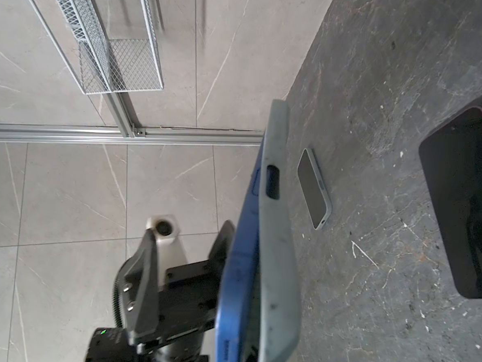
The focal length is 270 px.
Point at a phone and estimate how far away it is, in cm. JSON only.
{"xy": [310, 178], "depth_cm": 54.8}
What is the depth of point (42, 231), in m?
0.72
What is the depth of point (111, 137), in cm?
79.4
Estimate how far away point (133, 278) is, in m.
0.25
